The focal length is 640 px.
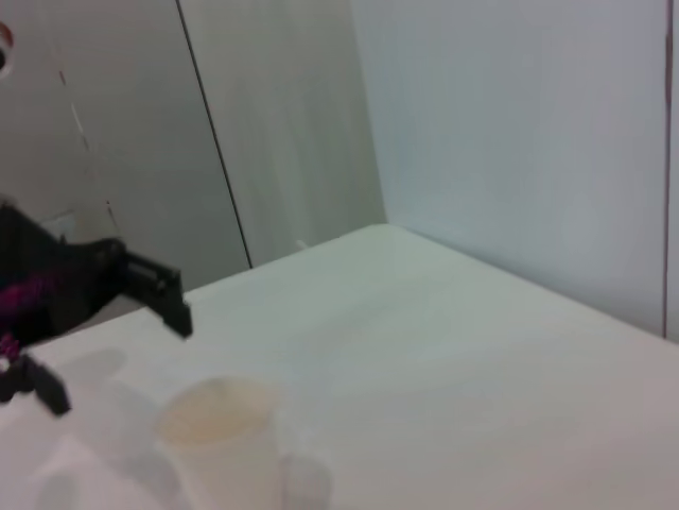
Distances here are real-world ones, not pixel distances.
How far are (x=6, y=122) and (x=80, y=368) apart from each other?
1.671m

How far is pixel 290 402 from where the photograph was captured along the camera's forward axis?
21.03 inches

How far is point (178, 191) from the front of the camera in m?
2.250

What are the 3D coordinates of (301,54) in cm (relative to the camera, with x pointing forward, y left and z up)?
(154.9, 10.7, 48.5)

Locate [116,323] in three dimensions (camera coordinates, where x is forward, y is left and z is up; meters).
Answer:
(0.723, 0.257, -0.074)

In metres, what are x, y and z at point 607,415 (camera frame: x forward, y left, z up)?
(0.461, -0.185, -0.113)

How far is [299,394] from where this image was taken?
1.777 feet

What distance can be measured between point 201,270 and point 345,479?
199.8 cm

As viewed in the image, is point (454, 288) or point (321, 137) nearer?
point (454, 288)

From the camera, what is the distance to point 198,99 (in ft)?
7.176

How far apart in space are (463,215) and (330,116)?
86.6cm

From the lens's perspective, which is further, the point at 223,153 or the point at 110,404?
the point at 223,153

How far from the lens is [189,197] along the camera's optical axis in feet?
7.441

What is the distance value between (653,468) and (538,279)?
0.900 ft

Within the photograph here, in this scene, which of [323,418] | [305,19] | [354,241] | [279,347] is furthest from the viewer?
[305,19]

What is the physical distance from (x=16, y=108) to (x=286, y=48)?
97.3 centimetres

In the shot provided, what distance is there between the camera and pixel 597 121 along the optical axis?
535 millimetres

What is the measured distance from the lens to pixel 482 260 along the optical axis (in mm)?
733

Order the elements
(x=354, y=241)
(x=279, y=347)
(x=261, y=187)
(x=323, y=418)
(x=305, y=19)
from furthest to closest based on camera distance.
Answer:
1. (x=261, y=187)
2. (x=305, y=19)
3. (x=354, y=241)
4. (x=279, y=347)
5. (x=323, y=418)

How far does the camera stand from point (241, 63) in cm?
185.9

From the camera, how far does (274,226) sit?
6.860 ft

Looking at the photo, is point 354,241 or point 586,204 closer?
point 586,204

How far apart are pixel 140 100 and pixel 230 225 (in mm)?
526
